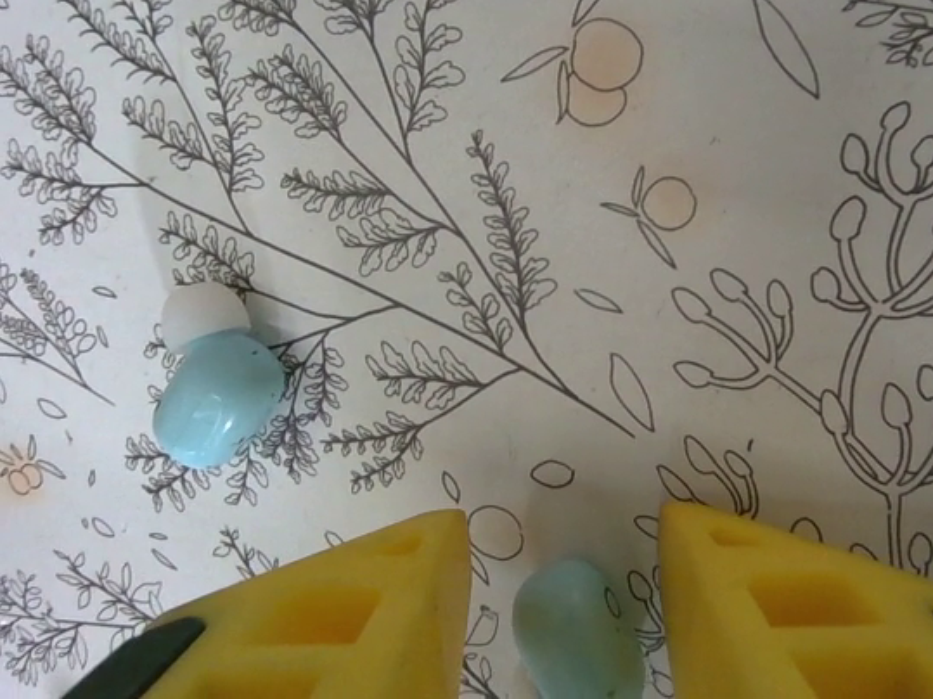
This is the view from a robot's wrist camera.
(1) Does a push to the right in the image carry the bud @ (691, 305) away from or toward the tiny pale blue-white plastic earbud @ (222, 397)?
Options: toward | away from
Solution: away from
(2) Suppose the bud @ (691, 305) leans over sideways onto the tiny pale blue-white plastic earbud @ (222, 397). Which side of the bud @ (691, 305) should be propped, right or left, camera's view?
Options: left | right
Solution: left
